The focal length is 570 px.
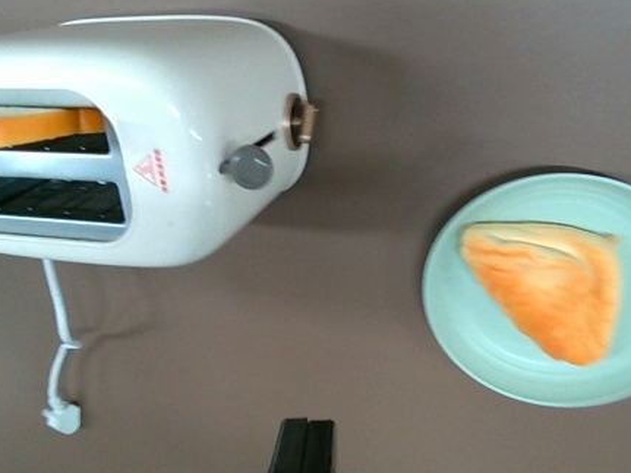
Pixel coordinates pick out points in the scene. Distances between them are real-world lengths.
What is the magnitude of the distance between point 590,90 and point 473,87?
77 millimetres

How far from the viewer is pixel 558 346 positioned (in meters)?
0.411

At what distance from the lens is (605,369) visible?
1.417ft

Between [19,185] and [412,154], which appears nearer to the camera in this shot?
[19,185]

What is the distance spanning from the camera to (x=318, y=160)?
0.449 m

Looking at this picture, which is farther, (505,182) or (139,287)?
(139,287)

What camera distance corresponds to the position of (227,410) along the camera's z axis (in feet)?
1.971

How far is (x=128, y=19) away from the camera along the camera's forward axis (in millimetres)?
441

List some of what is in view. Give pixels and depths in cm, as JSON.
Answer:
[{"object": "triangular orange pastry", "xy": [551, 286], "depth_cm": 38.3}, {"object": "plug", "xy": [62, 418], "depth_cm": 65.9}, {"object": "brown lever", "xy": [302, 122], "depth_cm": 39.6}, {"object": "red triangle sticker", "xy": [152, 169], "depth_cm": 30.2}, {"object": "cream-white toaster", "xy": [109, 138], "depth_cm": 30.9}]

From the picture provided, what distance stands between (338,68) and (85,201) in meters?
0.197

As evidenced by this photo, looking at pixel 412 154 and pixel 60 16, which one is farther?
pixel 60 16

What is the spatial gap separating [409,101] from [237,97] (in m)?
0.140

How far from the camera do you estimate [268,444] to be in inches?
23.76

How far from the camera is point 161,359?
598mm

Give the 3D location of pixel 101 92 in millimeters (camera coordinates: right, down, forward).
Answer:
(-108, -73, 293)

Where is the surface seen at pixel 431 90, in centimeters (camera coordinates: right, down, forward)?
(8.3, -10.4, 39.9)

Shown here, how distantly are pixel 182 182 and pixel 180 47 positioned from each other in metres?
0.079

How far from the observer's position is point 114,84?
0.291 m
